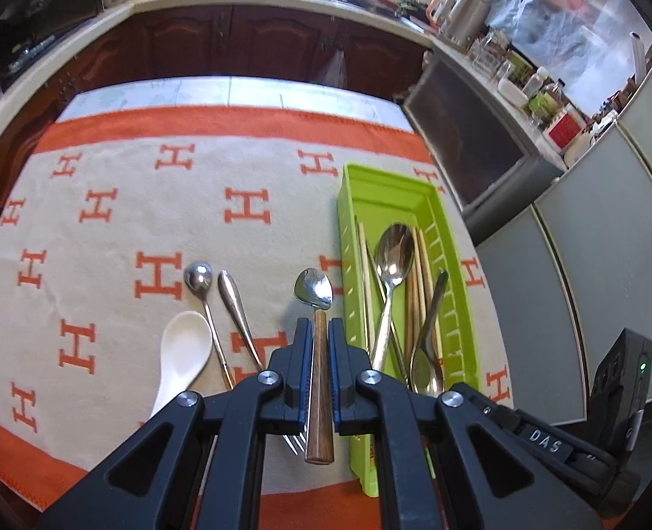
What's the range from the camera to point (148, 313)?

185 mm

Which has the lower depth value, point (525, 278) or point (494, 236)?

point (525, 278)

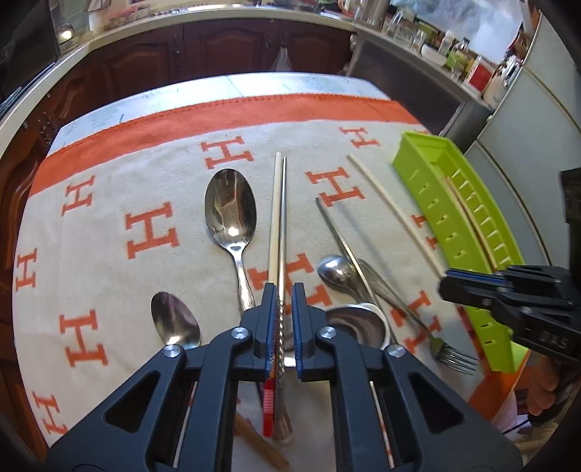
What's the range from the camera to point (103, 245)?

142 mm

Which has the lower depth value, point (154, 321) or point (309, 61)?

point (154, 321)

